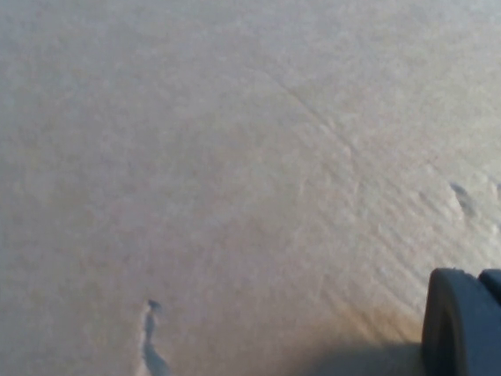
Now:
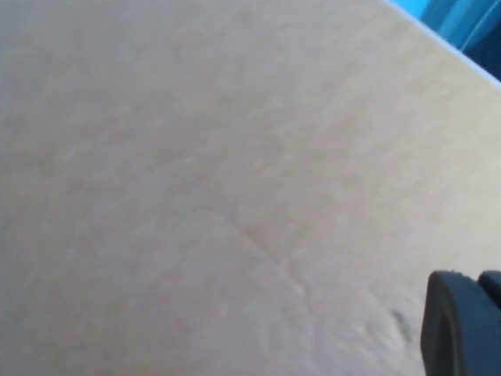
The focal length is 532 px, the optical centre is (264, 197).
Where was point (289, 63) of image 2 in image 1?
[475, 21]
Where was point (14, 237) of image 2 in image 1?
[202, 179]
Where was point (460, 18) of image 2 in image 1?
out of view
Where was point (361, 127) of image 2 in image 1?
out of view
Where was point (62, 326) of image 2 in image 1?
[258, 277]
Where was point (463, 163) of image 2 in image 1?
out of view
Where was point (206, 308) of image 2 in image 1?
[413, 275]
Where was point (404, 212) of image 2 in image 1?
out of view
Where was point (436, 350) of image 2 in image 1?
on the gripper
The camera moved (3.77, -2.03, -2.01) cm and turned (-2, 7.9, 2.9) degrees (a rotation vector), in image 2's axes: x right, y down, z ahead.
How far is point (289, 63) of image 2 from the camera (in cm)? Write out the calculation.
Same point in image 1: (475, 21)
Lens distortion: small
With the camera's turn undone = (475, 21) rotated by (2, -7.9, -2.9) degrees = (387, 0)
Disparity in x = 387 − 289 = 98 px
Pixels from centre = 387 − 264 = 123 px
Depth = (focal length × move right − pixels from centre × move ahead) / disparity = (532 × 3.77 − 123 × (-2.01)) / 98 = (2005.64 − (-247.23)) / 98 = 2252.87 / 98 = 23.0 cm
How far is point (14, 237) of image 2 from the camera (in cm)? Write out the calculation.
Same point in image 1: (202, 179)
Lens distortion: small
With the camera's turn undone = (202, 179) rotated by (2, -7.9, -2.9) degrees = (124, 165)
Disparity in x = 124 − 14 = 110 px
Pixels from centre = 124 − 264 = -140 px
Depth = (focal length × move right − pixels from centre × move ahead) / disparity = (532 × 3.77 − (-140) × (-2.01)) / 110 = (2005.64 − 281.4) / 110 = 1724.24 / 110 = 15.7 cm
